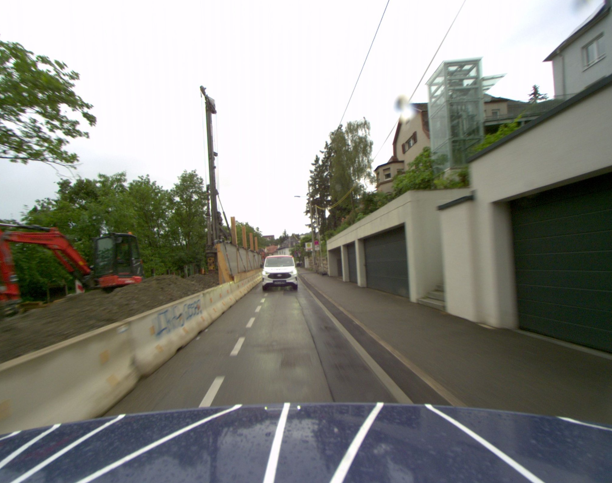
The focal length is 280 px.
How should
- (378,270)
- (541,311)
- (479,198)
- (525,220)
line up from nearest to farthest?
(541,311), (525,220), (479,198), (378,270)

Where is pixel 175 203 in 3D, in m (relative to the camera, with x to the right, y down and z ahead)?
(-17.89, -5.04, 36.74)

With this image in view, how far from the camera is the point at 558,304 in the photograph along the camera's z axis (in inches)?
166

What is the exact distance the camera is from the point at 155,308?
19.8 feet

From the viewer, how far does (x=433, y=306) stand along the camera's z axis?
7.30m

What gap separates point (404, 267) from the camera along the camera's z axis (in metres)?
9.04

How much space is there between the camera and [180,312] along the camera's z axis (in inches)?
215

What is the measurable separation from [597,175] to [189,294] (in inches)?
330

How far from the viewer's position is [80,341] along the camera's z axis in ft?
11.7

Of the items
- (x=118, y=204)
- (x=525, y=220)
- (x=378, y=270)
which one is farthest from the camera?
(x=118, y=204)

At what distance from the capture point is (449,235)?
6017mm

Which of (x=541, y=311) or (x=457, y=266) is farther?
(x=457, y=266)

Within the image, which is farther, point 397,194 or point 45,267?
point 397,194

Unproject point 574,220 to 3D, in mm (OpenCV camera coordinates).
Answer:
(3615, -265, 4029)

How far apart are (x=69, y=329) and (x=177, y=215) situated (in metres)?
42.4

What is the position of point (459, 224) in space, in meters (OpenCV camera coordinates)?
(2.98, -0.31, 5.67)

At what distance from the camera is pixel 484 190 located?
5.23m

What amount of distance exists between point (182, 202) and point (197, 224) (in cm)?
526

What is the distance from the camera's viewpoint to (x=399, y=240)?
933cm

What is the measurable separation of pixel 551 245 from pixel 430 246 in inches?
135

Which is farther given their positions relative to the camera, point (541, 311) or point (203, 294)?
point (203, 294)

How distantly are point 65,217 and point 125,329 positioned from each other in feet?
58.4

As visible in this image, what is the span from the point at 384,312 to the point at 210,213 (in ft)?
94.7
